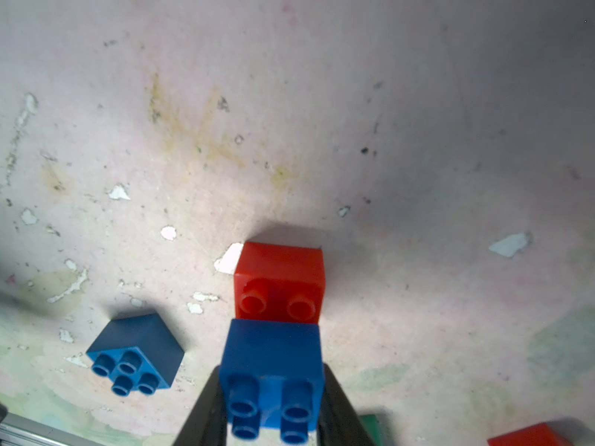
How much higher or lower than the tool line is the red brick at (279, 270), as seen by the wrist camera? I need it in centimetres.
up by 3.6

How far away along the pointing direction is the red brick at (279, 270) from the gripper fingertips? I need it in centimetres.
1.1

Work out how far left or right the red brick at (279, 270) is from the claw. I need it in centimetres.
right by 0.4

